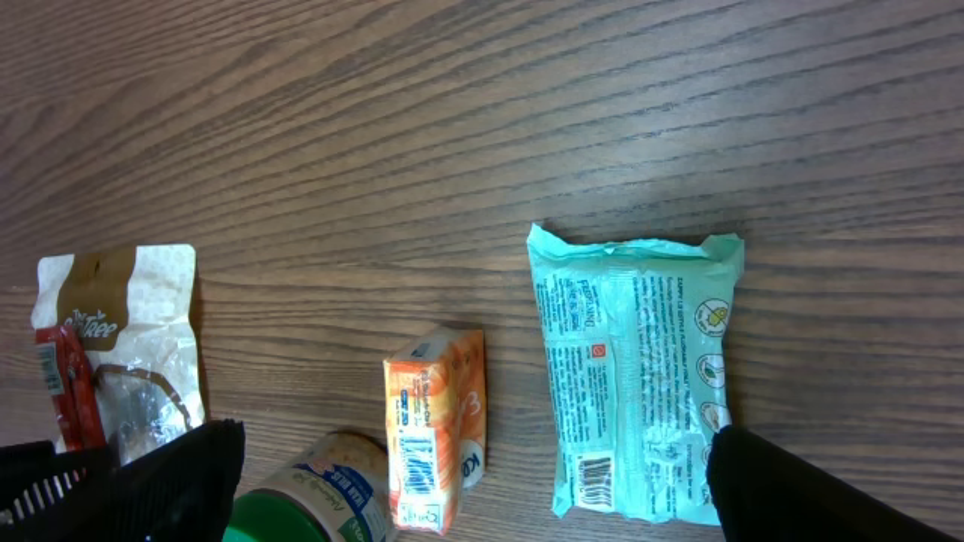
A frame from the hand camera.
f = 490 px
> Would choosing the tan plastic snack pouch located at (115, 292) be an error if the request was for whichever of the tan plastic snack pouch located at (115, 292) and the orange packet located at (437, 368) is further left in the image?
No.
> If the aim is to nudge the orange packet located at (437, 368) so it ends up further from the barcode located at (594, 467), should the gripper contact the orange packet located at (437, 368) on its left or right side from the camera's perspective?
Right.
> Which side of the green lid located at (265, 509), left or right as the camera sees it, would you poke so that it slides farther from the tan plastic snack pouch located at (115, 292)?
Left.
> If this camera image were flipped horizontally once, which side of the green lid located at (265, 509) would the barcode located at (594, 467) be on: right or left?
Left.
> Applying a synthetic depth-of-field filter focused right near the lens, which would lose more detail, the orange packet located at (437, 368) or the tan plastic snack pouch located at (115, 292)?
The tan plastic snack pouch.
